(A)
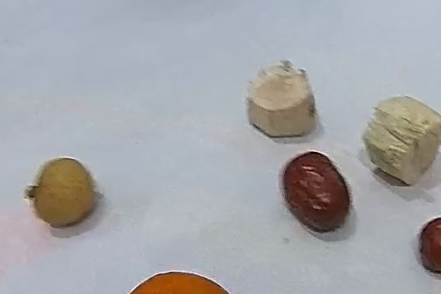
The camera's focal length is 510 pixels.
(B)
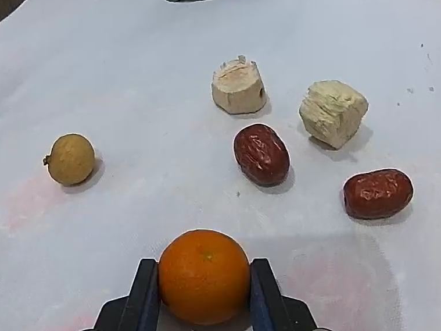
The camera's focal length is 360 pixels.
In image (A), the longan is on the left.
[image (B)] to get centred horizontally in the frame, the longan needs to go right.
